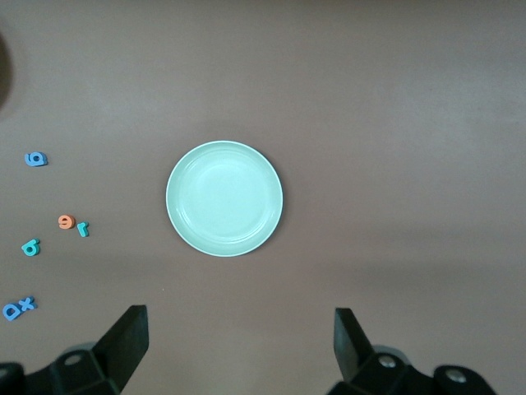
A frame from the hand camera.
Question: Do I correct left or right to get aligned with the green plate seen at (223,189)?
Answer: Left.

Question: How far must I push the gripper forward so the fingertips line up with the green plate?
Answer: 15.7 in.

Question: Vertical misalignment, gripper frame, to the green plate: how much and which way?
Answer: 1.2 in up.

